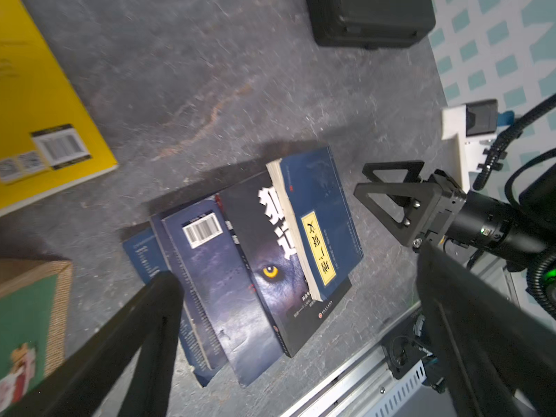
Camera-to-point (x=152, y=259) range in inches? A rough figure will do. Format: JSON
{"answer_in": 9}
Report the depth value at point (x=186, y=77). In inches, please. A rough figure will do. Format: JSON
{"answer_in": 11}
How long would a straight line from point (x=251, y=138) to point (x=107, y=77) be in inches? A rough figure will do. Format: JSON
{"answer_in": 7}
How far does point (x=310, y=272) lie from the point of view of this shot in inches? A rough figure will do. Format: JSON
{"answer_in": 11}
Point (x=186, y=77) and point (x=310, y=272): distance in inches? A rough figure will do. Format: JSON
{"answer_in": 10}
